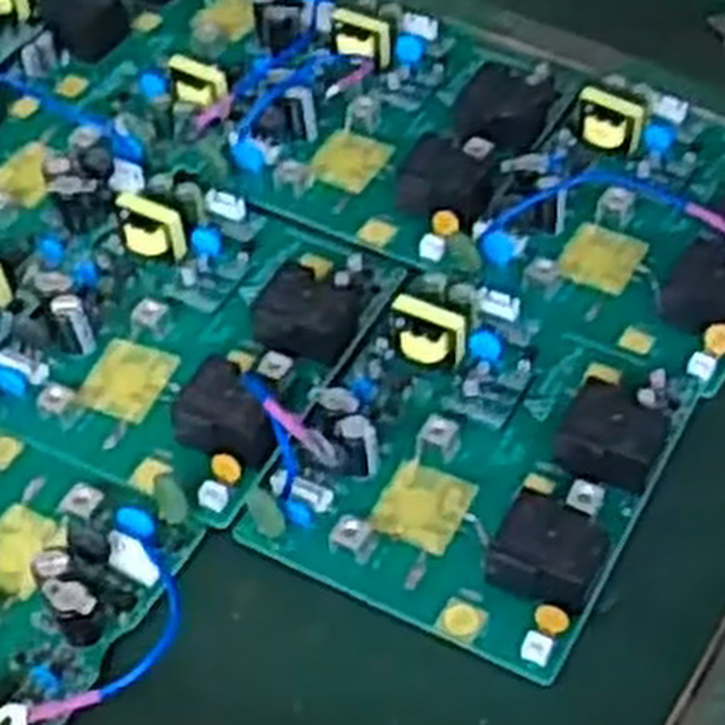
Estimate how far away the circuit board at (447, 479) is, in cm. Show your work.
Edge pixels: (639, 328), (461, 650)
Actual size ≈ 12.3 cm
Size in pixels = √((639 - 461)² + (650 - 328)²) = 368 px
Focal length ≈ 1260 px
Distance from the camera = focal length · actual size / size in pixels = 1260 · 12.3 / 368 = 42.1 cm
